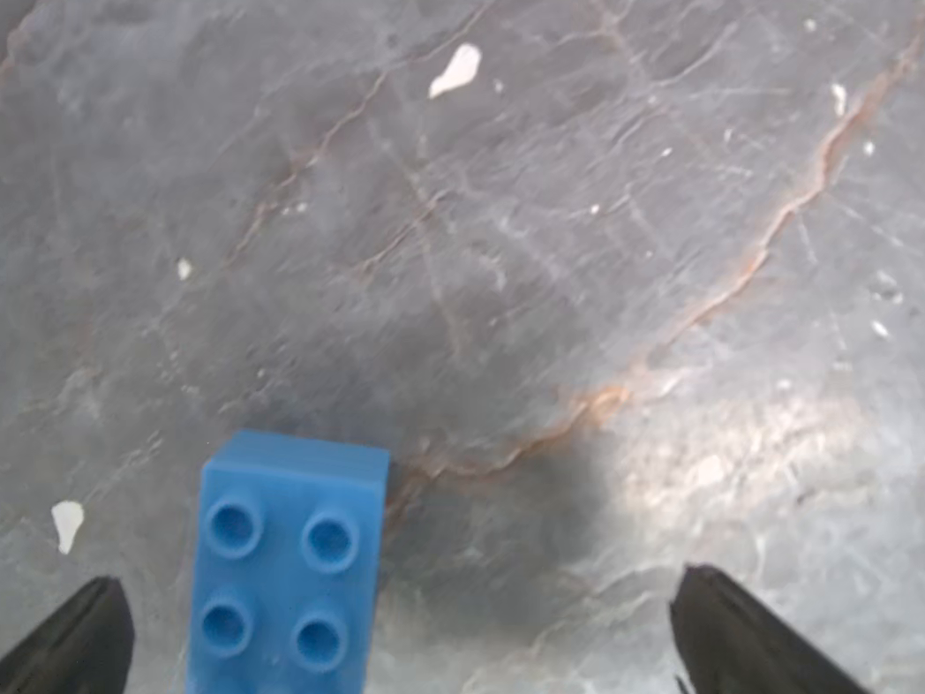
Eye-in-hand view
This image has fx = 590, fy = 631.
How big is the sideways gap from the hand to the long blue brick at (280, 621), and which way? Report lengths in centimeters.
left by 2.0 centimeters
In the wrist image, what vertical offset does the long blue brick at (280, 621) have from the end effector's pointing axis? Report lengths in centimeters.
down by 0.5 centimeters
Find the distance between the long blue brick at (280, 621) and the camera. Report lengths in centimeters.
~10.0 centimeters
